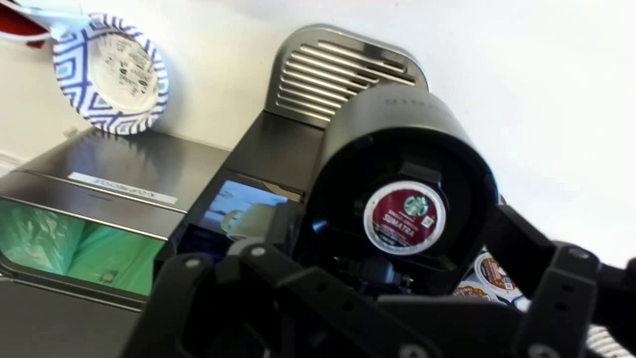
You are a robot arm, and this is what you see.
**I need to know: is point (571, 157) over 0.8 metres from the camera? (Y/N)**
N.

**I want to know how far the coffee maker at (382, 114) is from the camera. [meters] Leave out the unit.**
0.23

**please estimate depth for point (180, 193)
[meters] Leave out the unit.**
0.44

**what depth is point (110, 323) at
[meters] Leave out the unit.**
0.40

